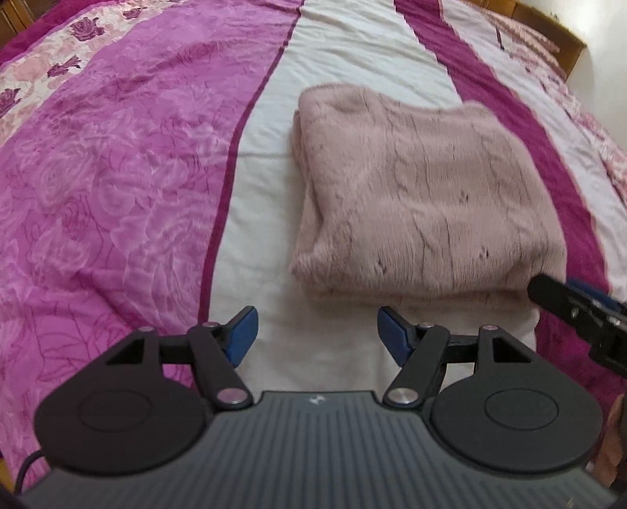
Query: Does the pink knitted sweater at (423, 192) appear closer to the camera than the spot at pixel (327, 230) in this picture?
Result: no
Query: camera to the spot at pixel (553, 259) longer than camera to the bedspread at (117, 165)?
Result: no
Query: dist the spot at pixel (238, 90) to the pink knitted sweater at (423, 192)?
Result: around 27.0 cm
